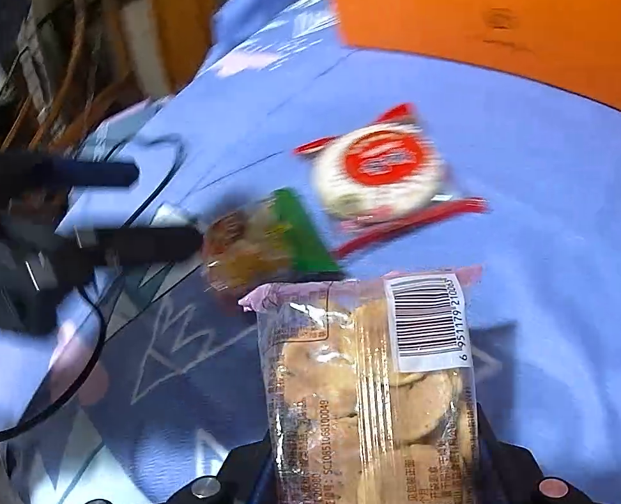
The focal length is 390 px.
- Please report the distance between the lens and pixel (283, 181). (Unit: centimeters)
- It's about 25.8 cm away.
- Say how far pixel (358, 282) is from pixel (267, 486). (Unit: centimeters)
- 6.4 cm or so.
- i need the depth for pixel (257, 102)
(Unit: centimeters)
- About 33.5 cm from the camera.
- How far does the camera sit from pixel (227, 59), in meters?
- I'd estimate 0.427 m.
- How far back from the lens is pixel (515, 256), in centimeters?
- 17.8 cm or so.
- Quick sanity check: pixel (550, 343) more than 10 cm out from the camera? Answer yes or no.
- Yes
